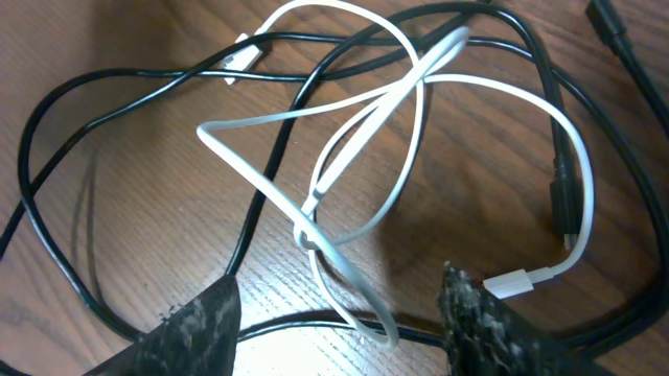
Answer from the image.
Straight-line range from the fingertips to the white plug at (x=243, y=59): 150 mm.
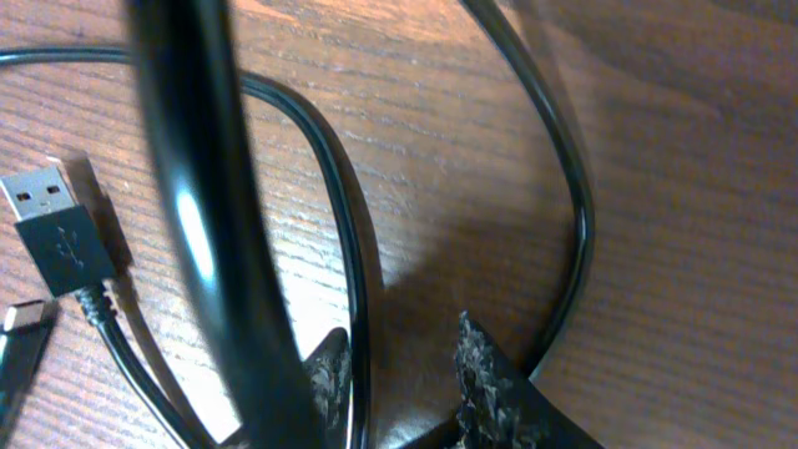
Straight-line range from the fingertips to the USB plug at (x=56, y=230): 93 mm.
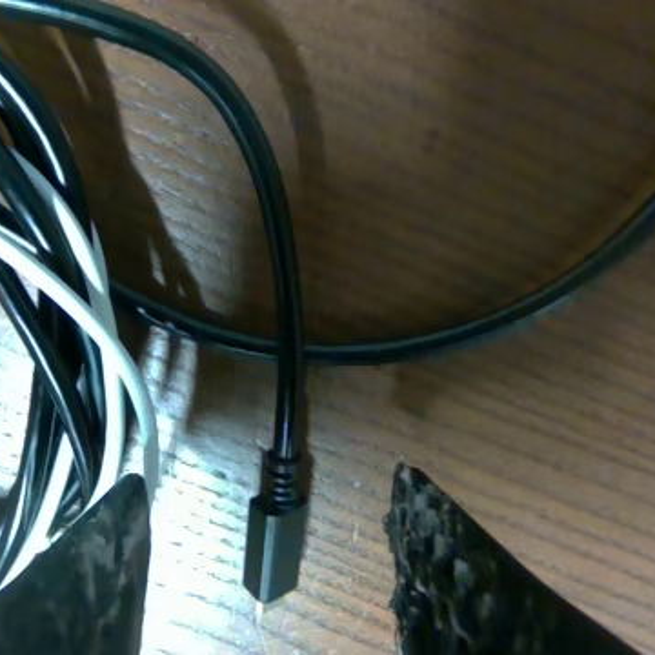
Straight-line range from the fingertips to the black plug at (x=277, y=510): 13 mm.
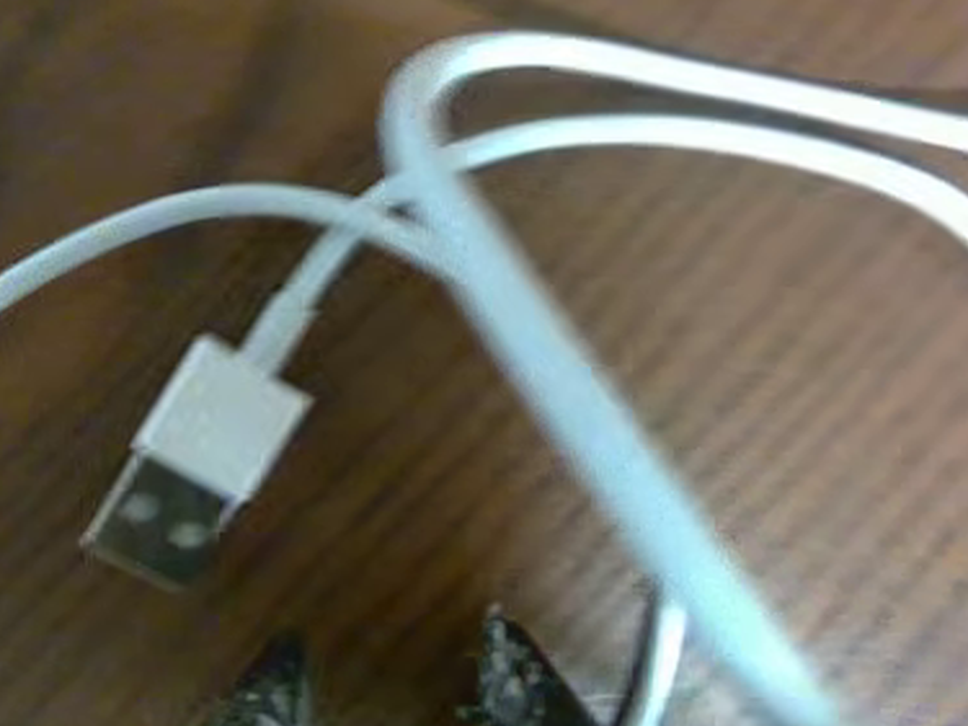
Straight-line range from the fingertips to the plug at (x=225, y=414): 39 mm.
